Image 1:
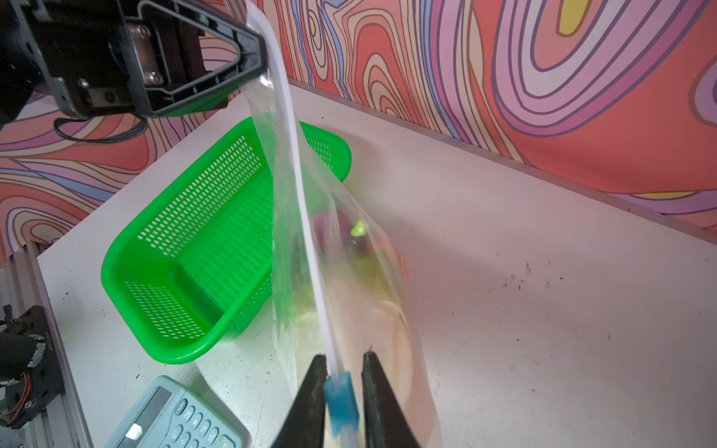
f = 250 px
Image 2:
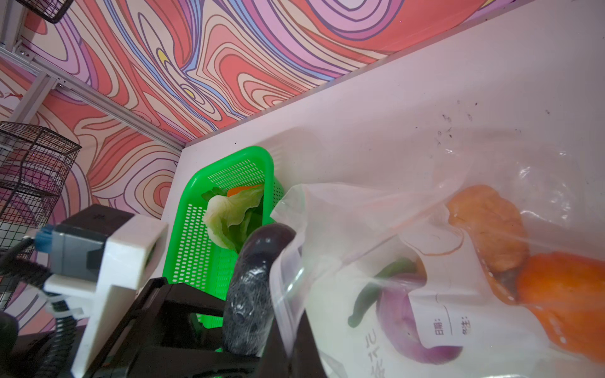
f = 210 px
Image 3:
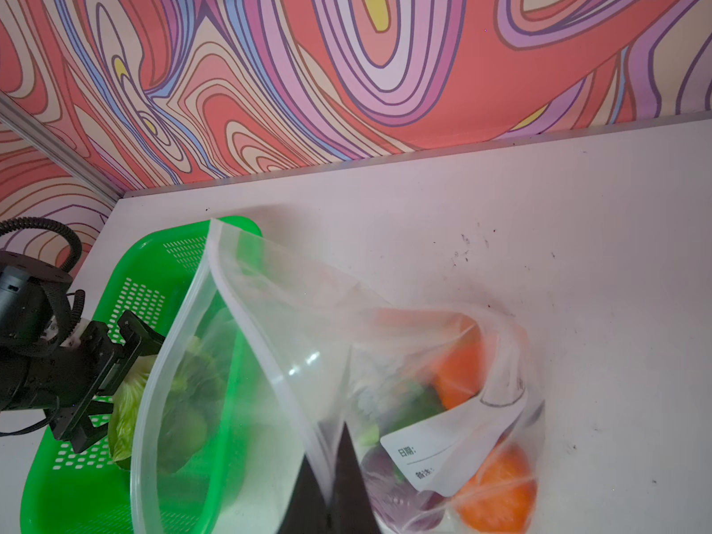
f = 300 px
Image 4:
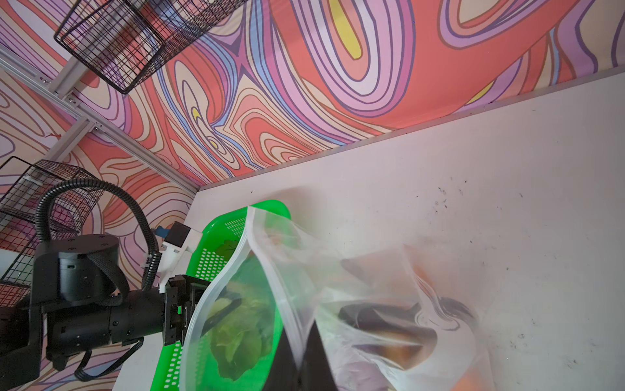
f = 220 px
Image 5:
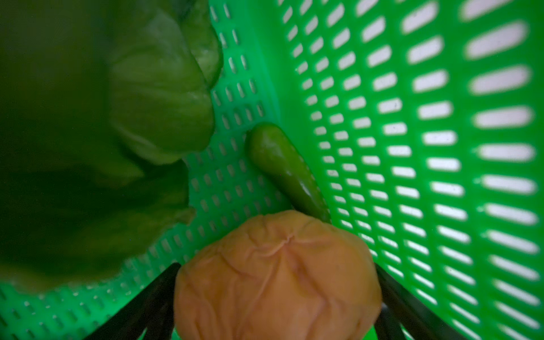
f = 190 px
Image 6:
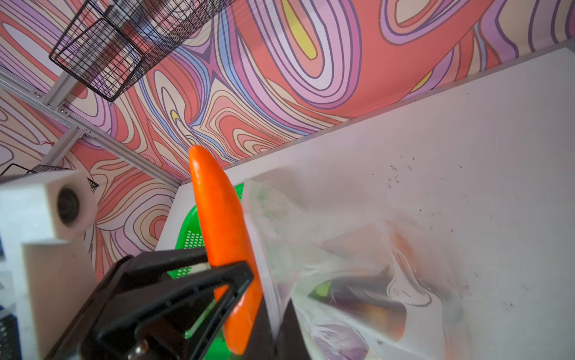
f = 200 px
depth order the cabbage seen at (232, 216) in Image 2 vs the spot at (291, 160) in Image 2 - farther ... the spot at (291, 160) in Image 2
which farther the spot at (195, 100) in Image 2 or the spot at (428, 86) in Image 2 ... the spot at (195, 100) in Image 2
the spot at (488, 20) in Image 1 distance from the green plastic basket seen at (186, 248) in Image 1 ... 60 centimetres
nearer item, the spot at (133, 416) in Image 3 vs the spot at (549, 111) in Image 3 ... the spot at (133, 416) in Image 3
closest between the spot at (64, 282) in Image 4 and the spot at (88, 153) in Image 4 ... the spot at (64, 282) in Image 4
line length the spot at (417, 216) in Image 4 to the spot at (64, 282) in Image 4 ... 49 centimetres
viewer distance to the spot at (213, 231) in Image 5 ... 11 centimetres
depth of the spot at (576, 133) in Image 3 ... 48 centimetres
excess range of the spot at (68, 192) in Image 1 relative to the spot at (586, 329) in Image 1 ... 30 centimetres
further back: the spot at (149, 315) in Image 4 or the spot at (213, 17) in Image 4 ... the spot at (213, 17) in Image 4
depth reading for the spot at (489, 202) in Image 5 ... 5 centimetres
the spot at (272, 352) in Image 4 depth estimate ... 28 centimetres
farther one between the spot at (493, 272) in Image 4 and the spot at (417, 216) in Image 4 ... the spot at (417, 216) in Image 4
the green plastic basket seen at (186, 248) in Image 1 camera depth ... 47 centimetres
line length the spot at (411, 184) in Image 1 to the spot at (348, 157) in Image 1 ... 14 centimetres
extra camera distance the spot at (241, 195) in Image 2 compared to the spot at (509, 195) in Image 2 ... 16 centimetres
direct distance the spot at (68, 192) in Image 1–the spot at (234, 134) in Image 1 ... 48 centimetres
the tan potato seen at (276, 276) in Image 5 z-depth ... 7 centimetres
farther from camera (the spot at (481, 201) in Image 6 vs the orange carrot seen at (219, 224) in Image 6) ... the spot at (481, 201) in Image 6
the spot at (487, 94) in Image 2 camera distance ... 31 centimetres
